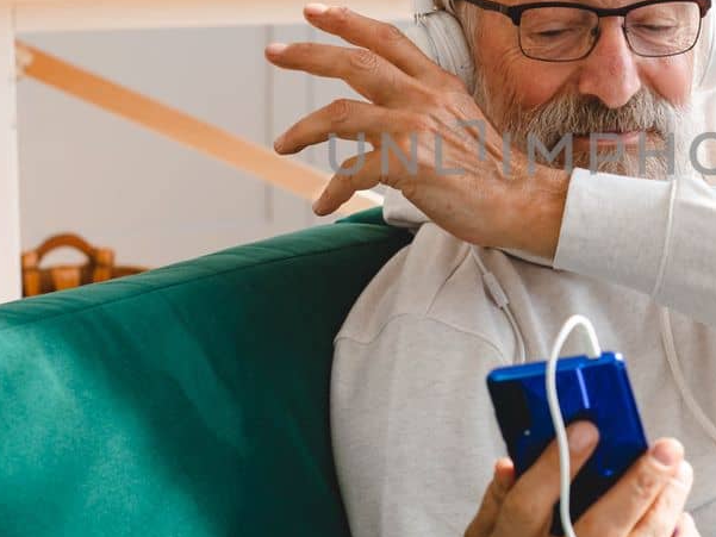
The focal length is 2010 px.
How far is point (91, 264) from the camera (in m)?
3.07
